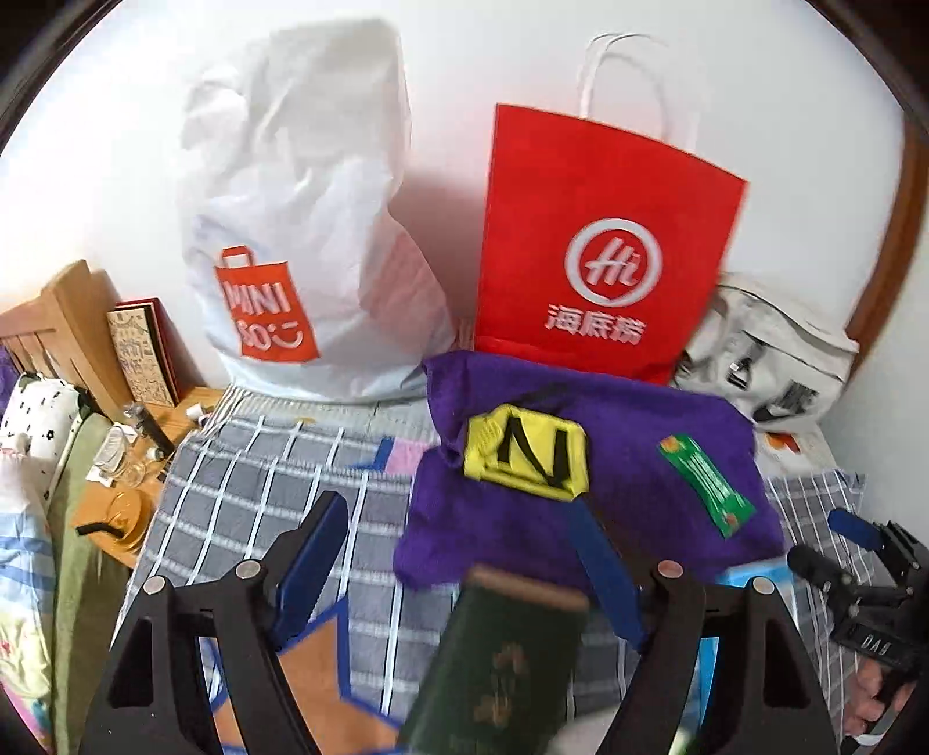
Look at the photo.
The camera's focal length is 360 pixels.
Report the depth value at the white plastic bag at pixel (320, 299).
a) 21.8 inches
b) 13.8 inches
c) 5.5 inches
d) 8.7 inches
d
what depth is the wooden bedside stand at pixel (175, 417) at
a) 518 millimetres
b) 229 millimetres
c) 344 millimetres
a
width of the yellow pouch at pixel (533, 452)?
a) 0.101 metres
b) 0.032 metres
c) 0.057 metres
a
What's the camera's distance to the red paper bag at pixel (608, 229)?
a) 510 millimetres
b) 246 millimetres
b
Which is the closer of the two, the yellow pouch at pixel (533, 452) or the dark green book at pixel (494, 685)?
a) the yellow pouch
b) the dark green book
b
